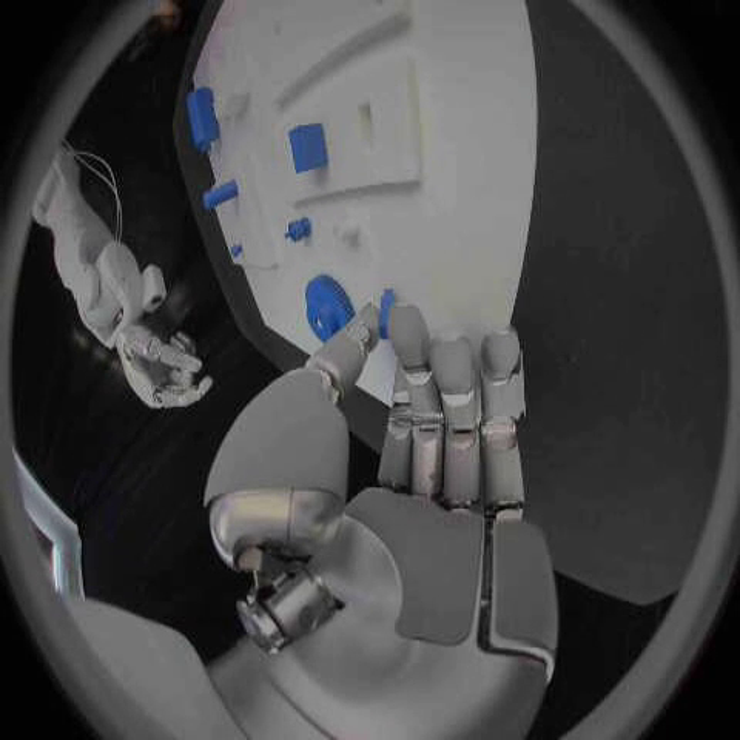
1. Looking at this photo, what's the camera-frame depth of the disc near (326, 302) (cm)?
16.4 centimetres
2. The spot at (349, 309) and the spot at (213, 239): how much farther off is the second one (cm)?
21.2 centimetres
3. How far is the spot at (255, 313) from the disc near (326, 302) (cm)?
32.8 centimetres
